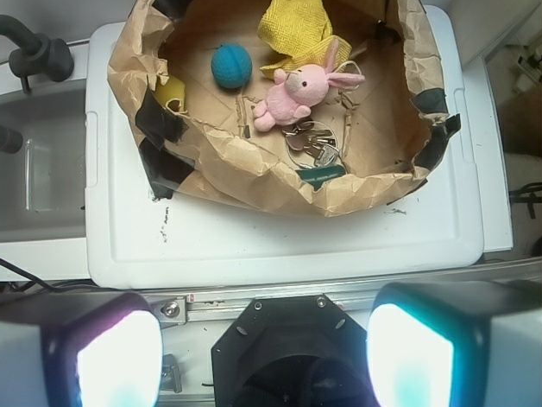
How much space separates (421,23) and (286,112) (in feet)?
0.421

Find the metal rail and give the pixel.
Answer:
(338, 287)

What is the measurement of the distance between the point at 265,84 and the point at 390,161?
153 millimetres

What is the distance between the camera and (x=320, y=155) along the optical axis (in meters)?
0.296

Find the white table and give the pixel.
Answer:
[278,235]

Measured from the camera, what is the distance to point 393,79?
0.291 m

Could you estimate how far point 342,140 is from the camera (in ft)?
0.987

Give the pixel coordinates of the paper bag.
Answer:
(253, 174)

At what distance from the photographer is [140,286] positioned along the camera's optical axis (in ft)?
0.926

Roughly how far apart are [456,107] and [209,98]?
265 millimetres

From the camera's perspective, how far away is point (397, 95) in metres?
0.290

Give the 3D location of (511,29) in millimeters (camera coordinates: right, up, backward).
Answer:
(214, 154, -230)

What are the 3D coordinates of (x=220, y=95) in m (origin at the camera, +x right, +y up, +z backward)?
(-0.054, 0.116, -0.304)

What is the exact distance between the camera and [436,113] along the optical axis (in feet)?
0.639

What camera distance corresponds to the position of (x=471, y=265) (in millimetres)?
303

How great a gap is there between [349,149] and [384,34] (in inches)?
4.76

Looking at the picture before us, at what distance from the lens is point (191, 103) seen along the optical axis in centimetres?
30.2
